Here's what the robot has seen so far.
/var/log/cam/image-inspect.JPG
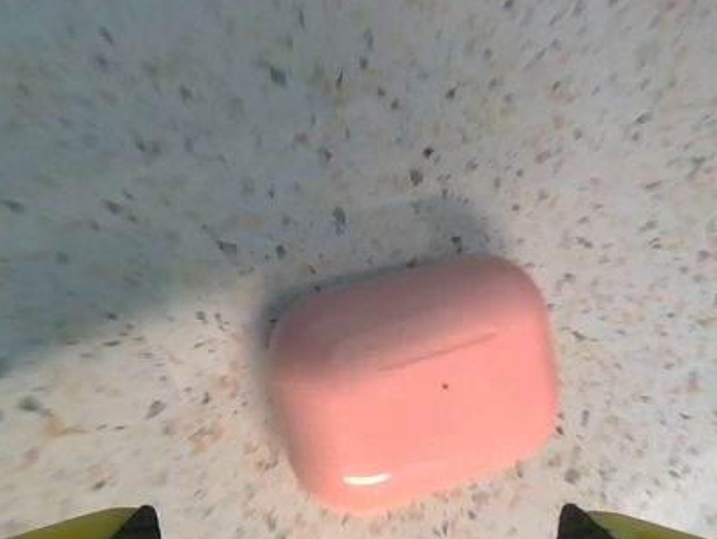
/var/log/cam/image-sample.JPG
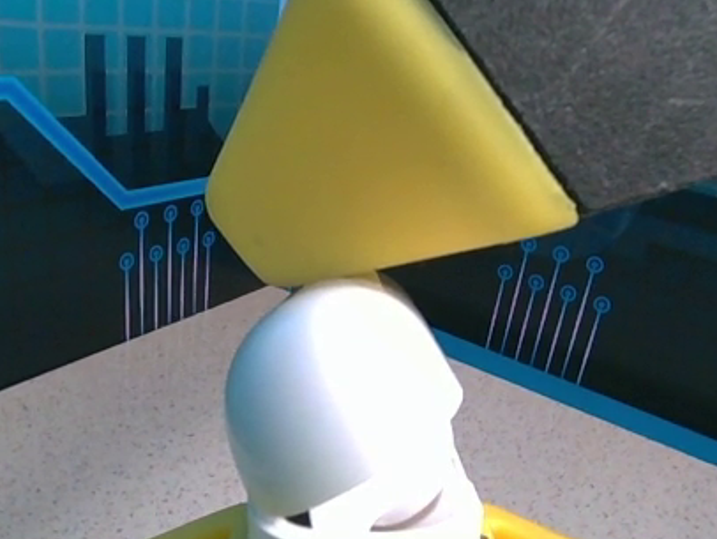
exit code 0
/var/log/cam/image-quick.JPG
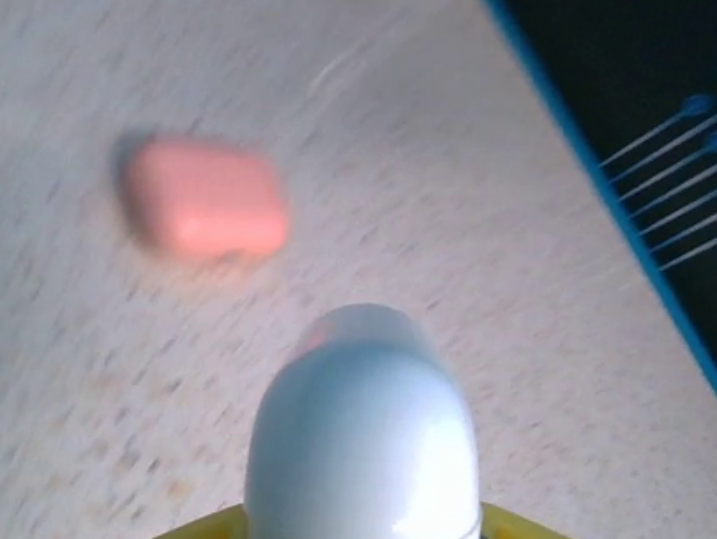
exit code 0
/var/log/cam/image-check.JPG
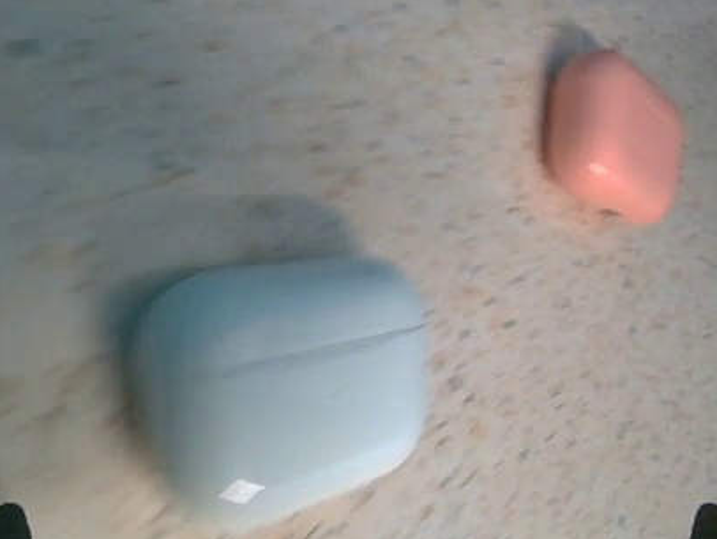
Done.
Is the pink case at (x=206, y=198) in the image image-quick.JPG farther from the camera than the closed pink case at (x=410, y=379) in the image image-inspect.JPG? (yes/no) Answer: Yes
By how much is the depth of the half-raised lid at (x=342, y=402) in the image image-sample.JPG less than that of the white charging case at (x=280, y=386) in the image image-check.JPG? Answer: 2.3 in
